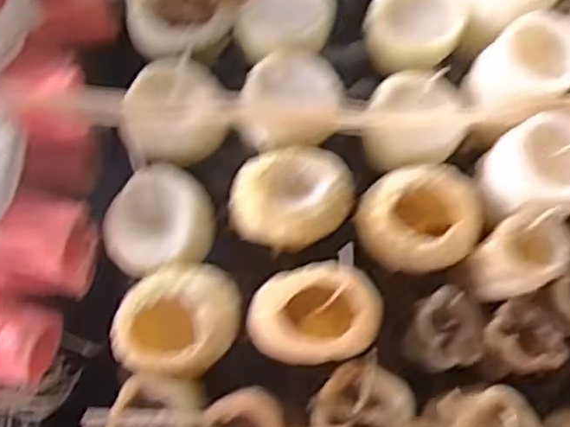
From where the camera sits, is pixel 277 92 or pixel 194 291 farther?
pixel 277 92

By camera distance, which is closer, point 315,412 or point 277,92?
point 315,412

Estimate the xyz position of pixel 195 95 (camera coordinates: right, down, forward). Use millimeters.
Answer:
(-66, -87, 474)

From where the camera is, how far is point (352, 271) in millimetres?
421

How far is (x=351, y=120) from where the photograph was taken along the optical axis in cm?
47.6

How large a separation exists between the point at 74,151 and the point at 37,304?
11.4 cm

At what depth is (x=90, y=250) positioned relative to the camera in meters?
0.486

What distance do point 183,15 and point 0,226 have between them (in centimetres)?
19.8

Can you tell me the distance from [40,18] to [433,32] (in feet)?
1.031

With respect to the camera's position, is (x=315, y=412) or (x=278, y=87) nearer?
(x=315, y=412)

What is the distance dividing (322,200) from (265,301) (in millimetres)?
83

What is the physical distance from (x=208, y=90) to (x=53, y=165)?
0.123 m

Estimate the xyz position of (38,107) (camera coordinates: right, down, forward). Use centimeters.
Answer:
(-17.5, -7.5, 45.7)

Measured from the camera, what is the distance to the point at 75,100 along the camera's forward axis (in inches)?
18.95

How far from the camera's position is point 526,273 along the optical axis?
428mm

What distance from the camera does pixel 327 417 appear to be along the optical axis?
421mm

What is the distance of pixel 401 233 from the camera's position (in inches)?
17.67

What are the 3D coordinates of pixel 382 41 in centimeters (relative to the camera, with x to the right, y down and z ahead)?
(7.4, -13.2, 49.8)

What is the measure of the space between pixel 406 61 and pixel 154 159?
205 millimetres

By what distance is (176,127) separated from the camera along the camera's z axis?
18.38 inches

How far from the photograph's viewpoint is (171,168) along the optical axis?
0.467 m
